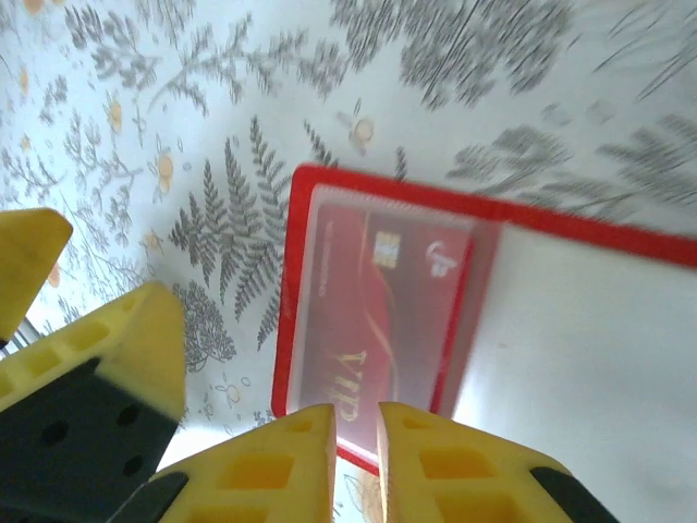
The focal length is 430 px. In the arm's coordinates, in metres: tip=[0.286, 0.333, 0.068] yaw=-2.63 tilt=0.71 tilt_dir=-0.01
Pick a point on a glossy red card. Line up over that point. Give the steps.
Glossy red card: pixel (376, 316)
Going straight down, the gripper lands at: (450, 359)
Gap right in the picture ≈ -0.025 m
Gap up in the picture ≈ 0.012 m
Picture right, in the arm's axes = (cos(yaw), sin(yaw)) = (cos(-2.63), sin(-2.63)) = (-0.872, -0.490)
Picture up, in the arm's axes = (-sin(yaw), cos(yaw)) = (0.490, -0.872)
Move = gap right × picture right + gap up × picture up = -0.025 × (-0.872, -0.490) + 0.012 × (0.490, -0.872) = (0.028, 0.002) m
New position = tip + move = (0.286, 0.333) + (0.028, 0.002) = (0.314, 0.335) m
Distance to move = √(0.028² + 0.002²) = 0.028 m
Lined up before moving (within 0.02 m)? 0.028 ≥ 0.02, so no
